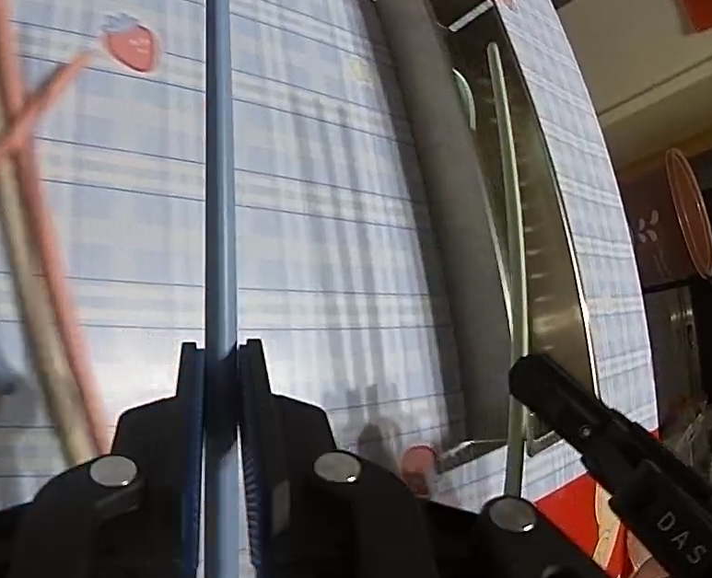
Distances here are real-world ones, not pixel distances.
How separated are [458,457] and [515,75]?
23.9 cm

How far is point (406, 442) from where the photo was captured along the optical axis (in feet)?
0.854

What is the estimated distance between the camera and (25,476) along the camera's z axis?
147mm

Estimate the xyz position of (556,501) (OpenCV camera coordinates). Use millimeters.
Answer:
(140, 142, 346)

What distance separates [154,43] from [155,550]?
208 mm

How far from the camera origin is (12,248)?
6.18 inches

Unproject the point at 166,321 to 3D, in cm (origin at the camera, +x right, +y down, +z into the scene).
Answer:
(-6.6, 1.2, 19.2)

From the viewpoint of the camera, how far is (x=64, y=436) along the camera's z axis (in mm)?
158

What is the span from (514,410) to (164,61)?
20.2cm

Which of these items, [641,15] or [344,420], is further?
[641,15]

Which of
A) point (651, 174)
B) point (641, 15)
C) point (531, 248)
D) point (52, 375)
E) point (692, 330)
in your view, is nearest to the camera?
point (52, 375)

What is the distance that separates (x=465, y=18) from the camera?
369mm

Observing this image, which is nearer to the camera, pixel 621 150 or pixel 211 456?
pixel 211 456

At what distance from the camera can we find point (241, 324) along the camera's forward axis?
0.213m

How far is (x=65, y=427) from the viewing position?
157 mm

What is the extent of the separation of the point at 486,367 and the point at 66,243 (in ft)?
0.667

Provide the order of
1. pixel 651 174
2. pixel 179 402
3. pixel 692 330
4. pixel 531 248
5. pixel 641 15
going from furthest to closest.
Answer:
1. pixel 692 330
2. pixel 641 15
3. pixel 651 174
4. pixel 531 248
5. pixel 179 402

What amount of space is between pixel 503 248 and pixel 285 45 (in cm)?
14.7

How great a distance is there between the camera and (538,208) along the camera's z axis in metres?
0.346

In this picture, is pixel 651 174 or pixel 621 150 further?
pixel 621 150

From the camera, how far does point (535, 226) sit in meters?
0.348

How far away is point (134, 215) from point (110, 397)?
6.6 cm

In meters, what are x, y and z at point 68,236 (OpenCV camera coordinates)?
(-0.096, -0.017, 0.173)
